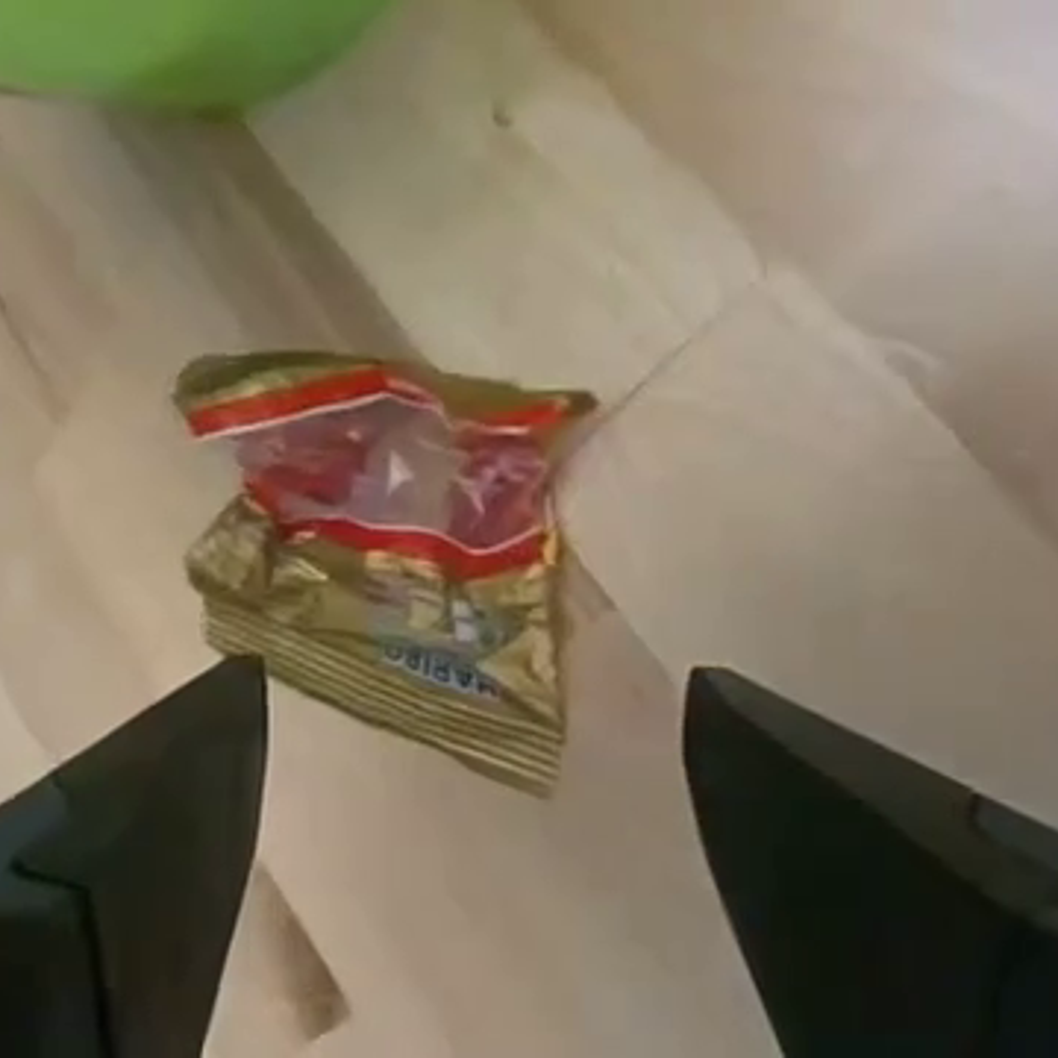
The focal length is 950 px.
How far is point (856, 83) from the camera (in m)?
0.11
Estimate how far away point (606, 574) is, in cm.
13.6
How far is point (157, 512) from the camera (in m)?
0.19
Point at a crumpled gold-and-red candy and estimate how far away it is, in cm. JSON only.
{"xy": [392, 545], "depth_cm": 15.0}
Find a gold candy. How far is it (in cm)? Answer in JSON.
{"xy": [386, 624], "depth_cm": 15.6}
